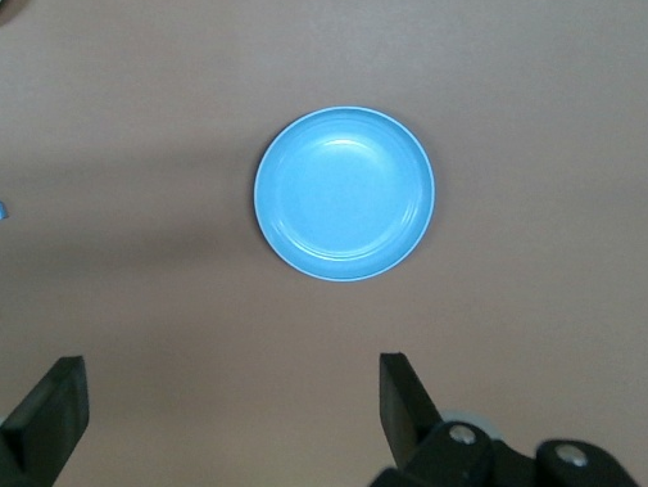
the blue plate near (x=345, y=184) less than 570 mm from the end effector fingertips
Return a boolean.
true
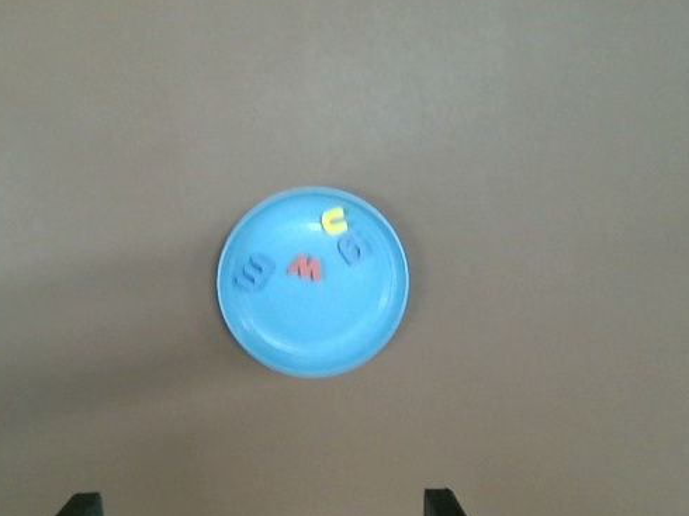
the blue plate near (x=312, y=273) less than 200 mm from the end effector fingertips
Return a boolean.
false
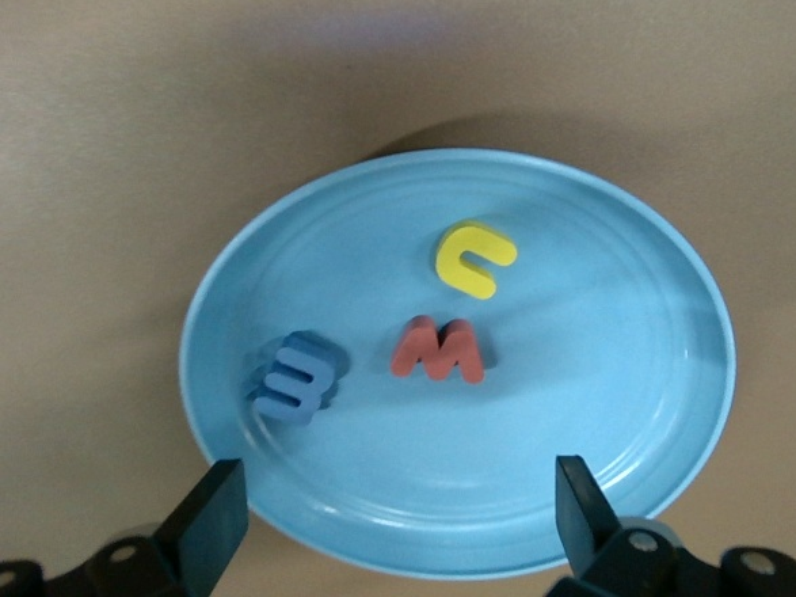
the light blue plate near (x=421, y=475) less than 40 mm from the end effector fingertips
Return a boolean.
false
